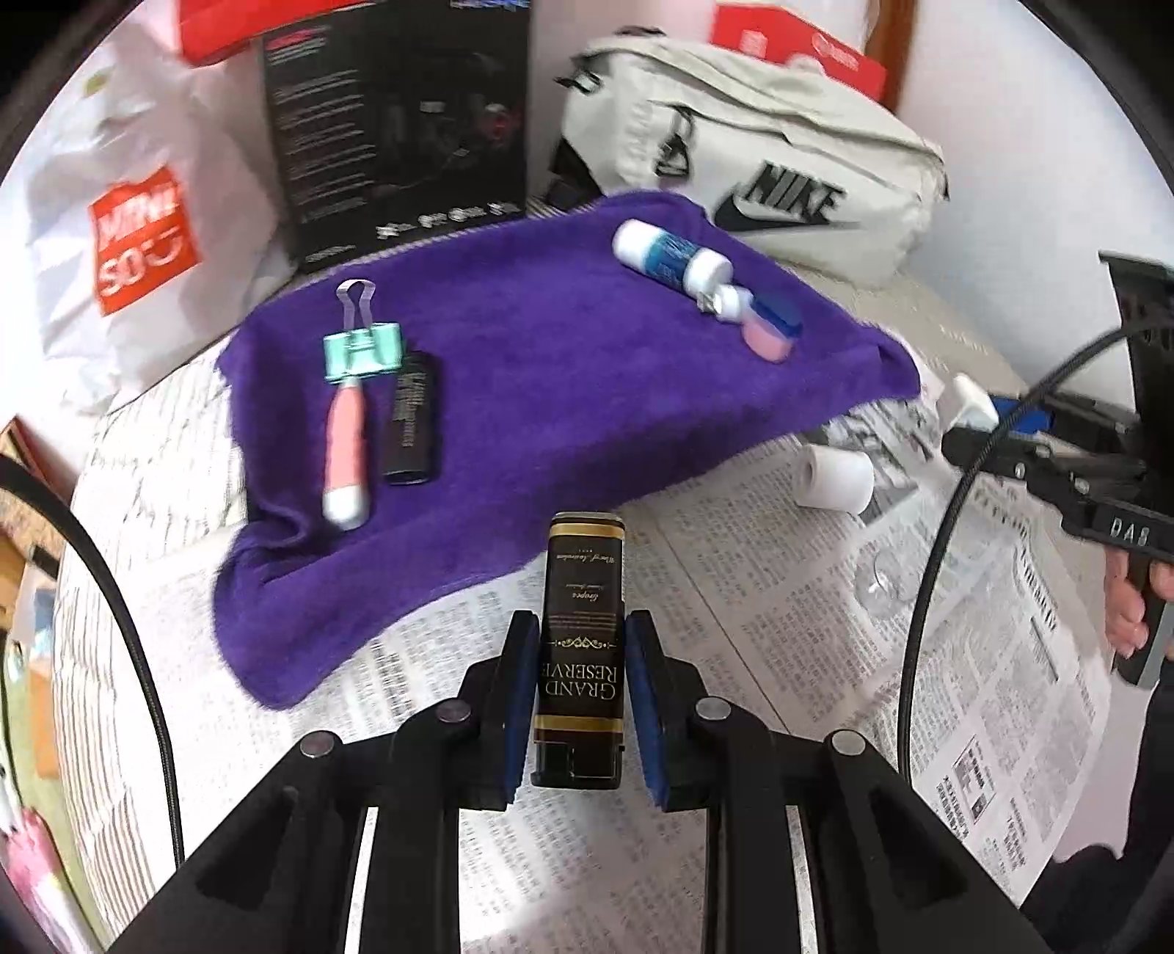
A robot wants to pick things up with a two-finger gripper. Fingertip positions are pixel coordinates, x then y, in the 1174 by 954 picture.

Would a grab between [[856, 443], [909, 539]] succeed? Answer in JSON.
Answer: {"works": false, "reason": "misses"}

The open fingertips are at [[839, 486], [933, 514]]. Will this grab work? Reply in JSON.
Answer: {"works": false, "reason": "finger_hits_object"}

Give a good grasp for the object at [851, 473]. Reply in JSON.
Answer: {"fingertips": [[767, 485], [880, 515]]}

